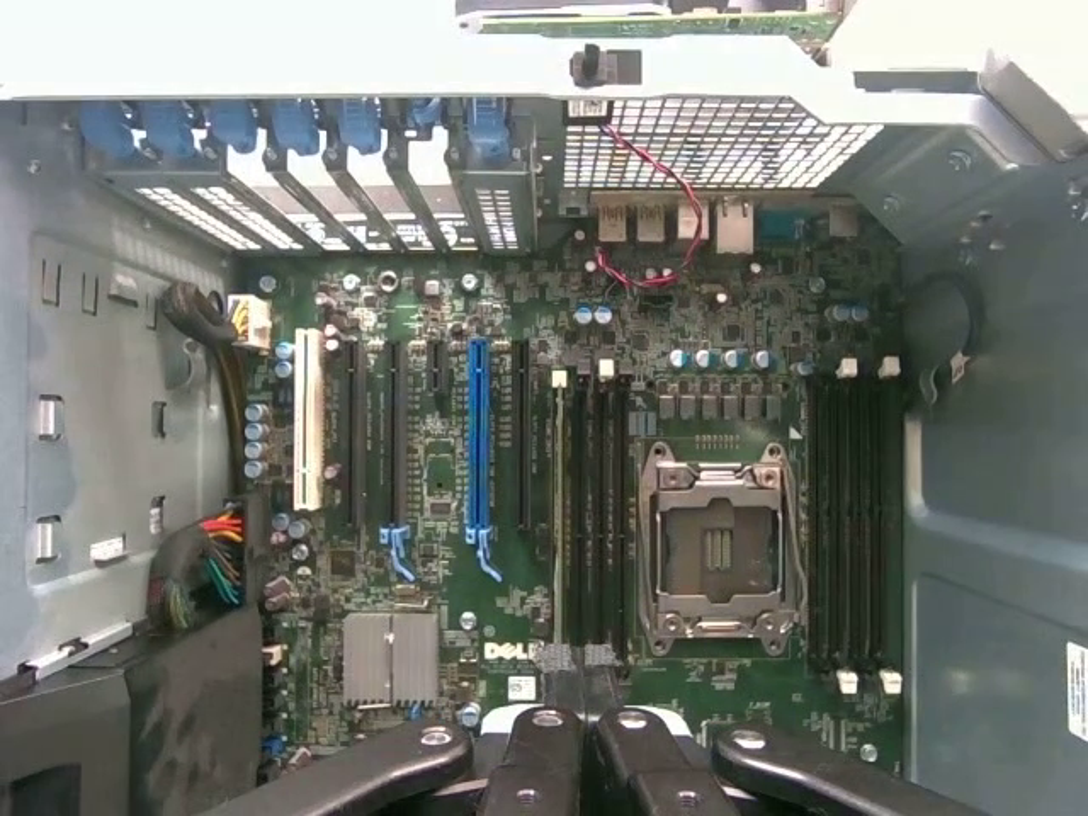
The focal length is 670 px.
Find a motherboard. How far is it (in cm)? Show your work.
Position in the image: (538, 466)
Opposite edges: (271, 491), (900, 491)
Span in pixels = 900 - 271 = 629 px
Real span ~ 31.0 cm
Distance from the camera = focal length * real span / span in pixels = 670 * 31.0 / 629 = 33.0 cm
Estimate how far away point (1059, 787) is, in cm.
23.0
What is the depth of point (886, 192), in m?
0.263
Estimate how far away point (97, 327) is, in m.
0.234
